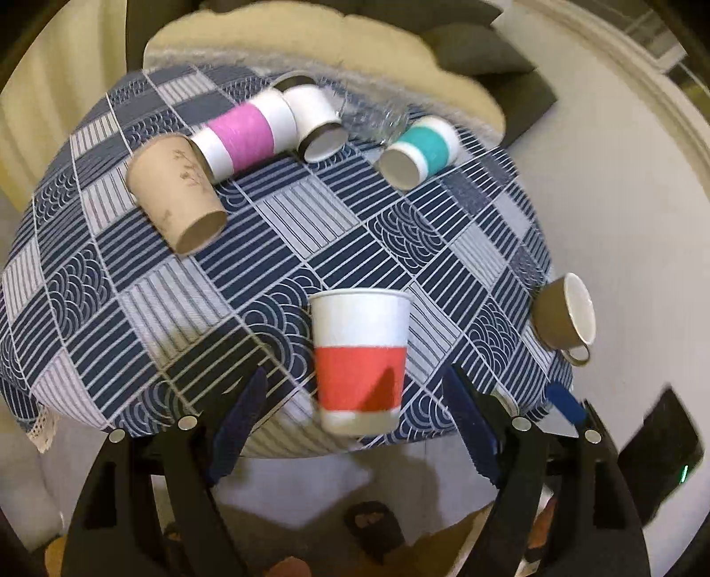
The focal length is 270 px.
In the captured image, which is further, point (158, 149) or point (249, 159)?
point (249, 159)

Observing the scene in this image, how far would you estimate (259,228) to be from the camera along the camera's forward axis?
0.226 meters

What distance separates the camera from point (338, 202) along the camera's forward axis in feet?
0.869

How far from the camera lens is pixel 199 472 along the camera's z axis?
5.4 centimetres

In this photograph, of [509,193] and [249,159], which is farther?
[509,193]

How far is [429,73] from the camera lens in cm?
55.9

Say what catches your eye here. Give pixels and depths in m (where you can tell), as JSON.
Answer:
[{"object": "plain brown paper cup", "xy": [178, 193], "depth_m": 0.154}, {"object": "pink-banded white cup", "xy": [244, 136], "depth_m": 0.191}, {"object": "red band", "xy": [360, 362]}, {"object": "black-rimmed white cup", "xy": [316, 124], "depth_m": 0.225}, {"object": "teal-banded white cup", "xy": [422, 151], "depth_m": 0.259}]

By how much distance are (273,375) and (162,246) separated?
0.144 meters

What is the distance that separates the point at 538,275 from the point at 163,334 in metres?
0.472

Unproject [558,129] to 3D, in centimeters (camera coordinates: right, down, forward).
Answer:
(63.5, -53.0, 56.6)

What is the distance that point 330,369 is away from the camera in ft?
0.538

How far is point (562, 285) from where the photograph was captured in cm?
27.3

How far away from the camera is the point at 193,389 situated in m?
0.165

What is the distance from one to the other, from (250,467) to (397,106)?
0.694 m

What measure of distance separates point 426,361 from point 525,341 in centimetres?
16.5

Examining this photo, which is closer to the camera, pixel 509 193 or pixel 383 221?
pixel 383 221

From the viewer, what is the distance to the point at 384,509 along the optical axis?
526 mm

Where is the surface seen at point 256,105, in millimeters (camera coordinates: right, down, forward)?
(-90, -172, 190)
